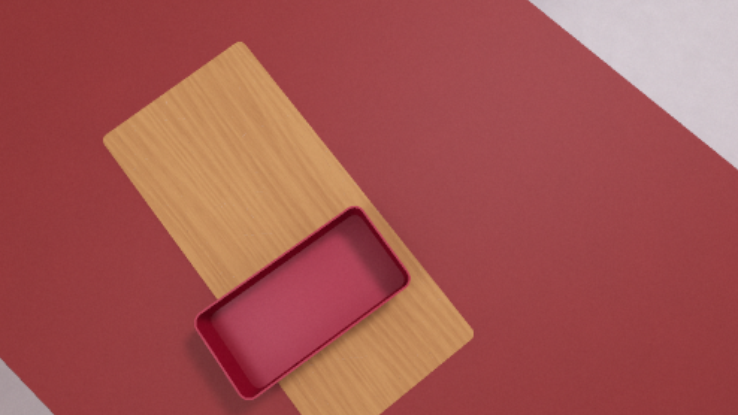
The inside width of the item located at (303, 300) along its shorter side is 4.1 inches.
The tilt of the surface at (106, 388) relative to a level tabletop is 0°.
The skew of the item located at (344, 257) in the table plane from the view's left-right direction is 36°.
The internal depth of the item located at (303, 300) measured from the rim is 1.9 inches.
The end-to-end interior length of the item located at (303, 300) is 8.5 inches.
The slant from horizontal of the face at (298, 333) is 0°.
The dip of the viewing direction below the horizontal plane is 79°.
